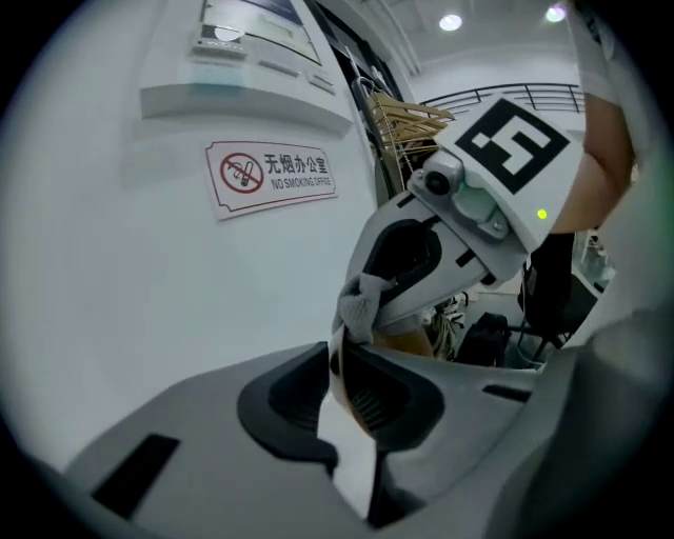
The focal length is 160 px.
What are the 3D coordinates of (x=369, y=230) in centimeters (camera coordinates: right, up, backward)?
(2.9, 3.2, -13.3)

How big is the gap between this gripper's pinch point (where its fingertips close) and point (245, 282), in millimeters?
160

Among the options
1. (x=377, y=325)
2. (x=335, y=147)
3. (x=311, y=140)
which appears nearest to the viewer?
(x=377, y=325)

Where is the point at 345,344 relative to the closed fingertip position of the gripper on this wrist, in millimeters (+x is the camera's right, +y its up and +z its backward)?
(-1, 0, 8)

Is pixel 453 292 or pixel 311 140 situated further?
pixel 311 140

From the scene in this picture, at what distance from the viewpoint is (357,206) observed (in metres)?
0.399

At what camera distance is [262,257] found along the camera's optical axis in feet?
0.717

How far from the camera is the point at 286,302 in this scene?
0.804ft

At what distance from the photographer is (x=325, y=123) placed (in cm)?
29.4

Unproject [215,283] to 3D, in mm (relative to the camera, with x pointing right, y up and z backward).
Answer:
(-149, -21, -169)

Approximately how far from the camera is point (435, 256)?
0.099 m

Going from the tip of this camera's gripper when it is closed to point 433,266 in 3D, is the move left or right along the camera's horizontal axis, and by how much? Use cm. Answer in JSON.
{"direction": "right", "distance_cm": 5.9}

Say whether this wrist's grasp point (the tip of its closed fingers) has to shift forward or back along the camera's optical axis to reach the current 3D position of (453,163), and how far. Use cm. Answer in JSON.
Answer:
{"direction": "back", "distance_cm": 3.7}

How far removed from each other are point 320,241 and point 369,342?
0.240 m

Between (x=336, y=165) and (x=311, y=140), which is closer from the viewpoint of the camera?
(x=311, y=140)

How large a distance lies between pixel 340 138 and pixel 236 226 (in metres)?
0.360

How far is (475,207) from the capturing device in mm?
76

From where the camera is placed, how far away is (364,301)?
90 mm

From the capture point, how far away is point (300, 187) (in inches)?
10.58

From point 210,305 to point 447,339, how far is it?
24.01 inches

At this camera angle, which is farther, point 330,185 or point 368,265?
point 330,185

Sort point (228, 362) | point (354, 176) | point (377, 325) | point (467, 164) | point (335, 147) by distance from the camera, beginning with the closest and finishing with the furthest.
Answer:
point (467, 164) < point (377, 325) < point (228, 362) < point (335, 147) < point (354, 176)

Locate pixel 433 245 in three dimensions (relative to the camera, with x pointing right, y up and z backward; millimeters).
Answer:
(70, 15, -102)

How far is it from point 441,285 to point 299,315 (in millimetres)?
225

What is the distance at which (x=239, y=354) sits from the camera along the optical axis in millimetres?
183

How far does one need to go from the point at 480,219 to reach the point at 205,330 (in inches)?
11.08
